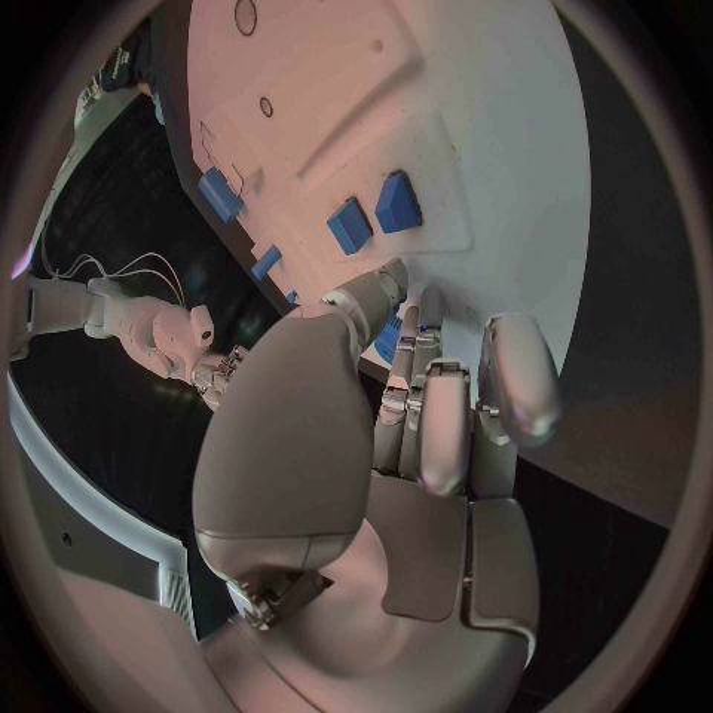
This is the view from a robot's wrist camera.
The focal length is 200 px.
1. Tell me the distance from the camera to point (459,331).
a: 28.8 cm
b: 13.1 cm
b
2. How far from the camera would you say point (288,265) is?
a: 22.6 cm
b: 13.8 cm
c: 5.1 cm
d: 8.4 cm
a
3. Determine whether point (424,195) is positioned farther from the camera than point (346,235).
a: No
b: Yes
a
4. So how far is point (288,265) from point (459,331)?
a: 19.8 cm
b: 11.0 cm
a
